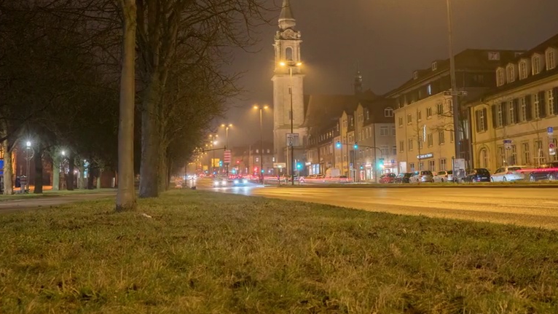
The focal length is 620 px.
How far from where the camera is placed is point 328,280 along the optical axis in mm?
4346

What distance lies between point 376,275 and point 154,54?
49.8 ft

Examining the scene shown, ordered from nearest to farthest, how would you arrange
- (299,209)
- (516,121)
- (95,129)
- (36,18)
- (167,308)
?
(167,308), (299,209), (36,18), (95,129), (516,121)

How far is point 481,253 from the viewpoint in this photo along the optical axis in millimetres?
5592

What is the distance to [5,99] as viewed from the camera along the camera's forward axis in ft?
112

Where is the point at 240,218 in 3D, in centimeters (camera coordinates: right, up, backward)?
(-62, -103, -1054)

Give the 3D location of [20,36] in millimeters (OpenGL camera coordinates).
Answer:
(-10809, 5127, -27145)

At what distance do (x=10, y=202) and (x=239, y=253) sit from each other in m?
24.2

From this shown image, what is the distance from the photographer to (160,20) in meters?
19.0

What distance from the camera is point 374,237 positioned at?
7.16 meters

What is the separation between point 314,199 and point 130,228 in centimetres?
1477

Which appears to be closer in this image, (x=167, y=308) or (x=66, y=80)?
(x=167, y=308)

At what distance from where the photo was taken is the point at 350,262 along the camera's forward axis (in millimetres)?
5227

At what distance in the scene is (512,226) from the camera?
8.24 meters

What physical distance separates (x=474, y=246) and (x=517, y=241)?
69 centimetres

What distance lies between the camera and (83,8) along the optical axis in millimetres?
17325

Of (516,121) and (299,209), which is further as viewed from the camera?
(516,121)

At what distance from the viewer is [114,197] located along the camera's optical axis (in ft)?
100

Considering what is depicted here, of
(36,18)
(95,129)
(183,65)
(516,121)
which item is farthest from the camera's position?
(516,121)

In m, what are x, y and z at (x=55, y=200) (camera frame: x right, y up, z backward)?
(-9.49, -1.83, -27.94)

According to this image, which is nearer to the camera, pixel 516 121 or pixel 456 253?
pixel 456 253

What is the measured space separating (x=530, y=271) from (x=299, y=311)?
2.06 metres

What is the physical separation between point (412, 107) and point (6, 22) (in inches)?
2428
